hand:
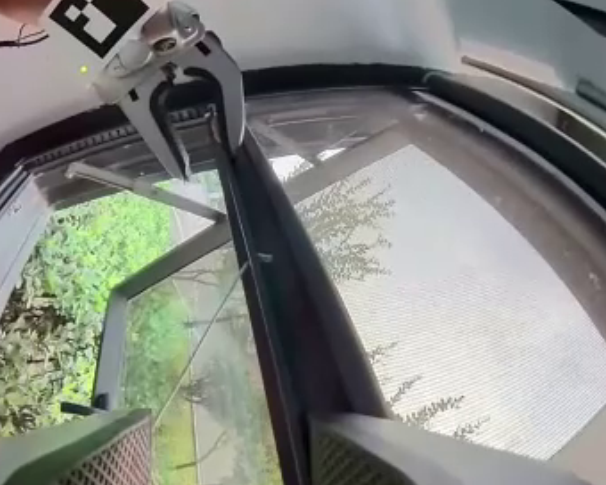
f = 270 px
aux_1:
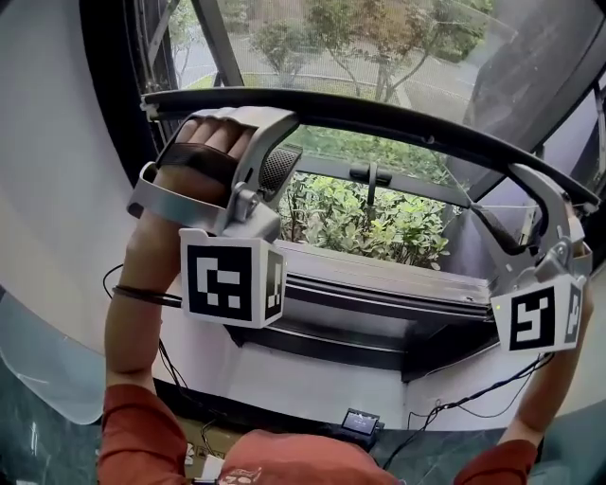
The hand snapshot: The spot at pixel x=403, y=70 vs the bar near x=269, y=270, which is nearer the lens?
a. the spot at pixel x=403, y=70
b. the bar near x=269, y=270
b. the bar near x=269, y=270
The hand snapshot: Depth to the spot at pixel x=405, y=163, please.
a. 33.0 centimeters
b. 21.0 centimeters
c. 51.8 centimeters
c. 51.8 centimeters
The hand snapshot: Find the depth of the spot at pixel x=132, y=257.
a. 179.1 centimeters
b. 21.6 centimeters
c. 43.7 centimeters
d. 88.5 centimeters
d. 88.5 centimeters
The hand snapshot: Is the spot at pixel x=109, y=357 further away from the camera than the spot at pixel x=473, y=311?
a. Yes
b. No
a. Yes
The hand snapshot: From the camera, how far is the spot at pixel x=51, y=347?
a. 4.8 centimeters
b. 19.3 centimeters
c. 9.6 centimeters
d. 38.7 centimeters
d. 38.7 centimeters
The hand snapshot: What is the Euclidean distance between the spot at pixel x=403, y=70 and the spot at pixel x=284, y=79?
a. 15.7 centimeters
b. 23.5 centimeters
b. 23.5 centimeters
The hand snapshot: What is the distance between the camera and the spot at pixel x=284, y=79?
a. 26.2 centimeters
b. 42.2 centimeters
b. 42.2 centimeters
